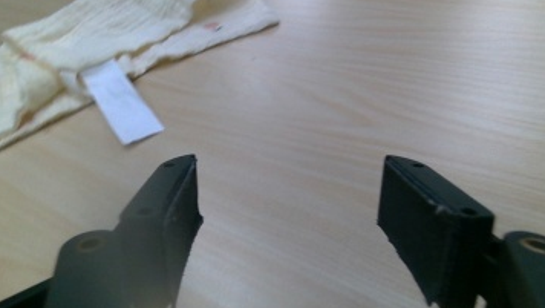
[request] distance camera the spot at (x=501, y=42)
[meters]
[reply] It's roughly 0.247 meters from the lens.
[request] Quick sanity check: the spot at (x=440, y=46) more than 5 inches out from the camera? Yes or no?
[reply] Yes
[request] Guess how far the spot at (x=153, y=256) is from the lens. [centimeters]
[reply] Maybe 6.8 centimeters.
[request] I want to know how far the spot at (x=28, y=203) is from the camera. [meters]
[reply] The spot at (x=28, y=203) sits about 0.185 meters away.
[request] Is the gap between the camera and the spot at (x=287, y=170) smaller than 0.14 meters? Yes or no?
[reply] No
